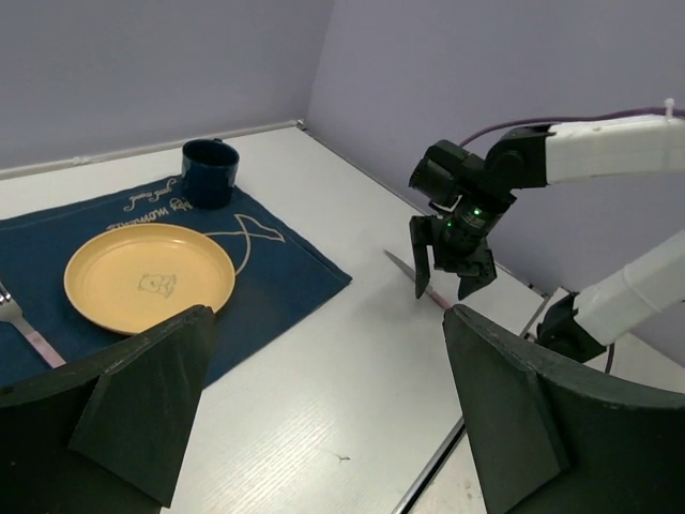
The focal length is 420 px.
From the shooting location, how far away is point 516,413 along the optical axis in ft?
0.29

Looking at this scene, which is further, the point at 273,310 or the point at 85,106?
the point at 85,106

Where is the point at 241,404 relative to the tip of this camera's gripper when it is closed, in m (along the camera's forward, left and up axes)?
(0.317, 0.111, -0.141)

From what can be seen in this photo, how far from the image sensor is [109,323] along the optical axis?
474 millimetres

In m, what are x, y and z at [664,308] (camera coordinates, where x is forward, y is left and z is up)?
(0.452, -0.348, -0.050)

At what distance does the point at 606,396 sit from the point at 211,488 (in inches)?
16.49

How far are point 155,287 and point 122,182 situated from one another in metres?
0.25

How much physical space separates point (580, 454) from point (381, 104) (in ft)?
3.14

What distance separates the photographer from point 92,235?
581 millimetres

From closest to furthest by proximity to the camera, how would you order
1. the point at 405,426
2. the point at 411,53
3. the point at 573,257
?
the point at 405,426 → the point at 573,257 → the point at 411,53

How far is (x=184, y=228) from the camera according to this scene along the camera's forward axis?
608mm

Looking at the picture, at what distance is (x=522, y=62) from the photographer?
0.73m

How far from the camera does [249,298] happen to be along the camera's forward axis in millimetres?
581

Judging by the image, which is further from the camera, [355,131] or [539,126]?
[355,131]

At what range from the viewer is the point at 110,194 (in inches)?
25.78

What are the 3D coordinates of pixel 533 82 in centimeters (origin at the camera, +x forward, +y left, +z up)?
(73.4, -33.3, 31.8)

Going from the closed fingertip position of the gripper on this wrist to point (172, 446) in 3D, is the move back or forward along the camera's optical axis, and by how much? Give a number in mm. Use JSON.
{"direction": "back", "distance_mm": 34}

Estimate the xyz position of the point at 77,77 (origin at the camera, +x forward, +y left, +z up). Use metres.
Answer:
(0.642, 0.415, 0.287)

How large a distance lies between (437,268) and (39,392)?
54.1 centimetres

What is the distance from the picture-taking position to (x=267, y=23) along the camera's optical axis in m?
0.83

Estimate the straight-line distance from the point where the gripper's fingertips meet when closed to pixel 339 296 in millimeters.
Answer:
490

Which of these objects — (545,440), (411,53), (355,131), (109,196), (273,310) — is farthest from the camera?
(355,131)

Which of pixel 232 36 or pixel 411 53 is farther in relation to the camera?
pixel 411 53

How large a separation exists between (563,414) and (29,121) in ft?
2.62

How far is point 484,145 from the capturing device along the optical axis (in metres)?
0.83

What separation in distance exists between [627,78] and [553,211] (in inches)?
9.49

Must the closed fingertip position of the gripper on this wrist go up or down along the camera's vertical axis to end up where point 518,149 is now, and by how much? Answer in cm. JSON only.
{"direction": "up", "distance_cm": 13.9}
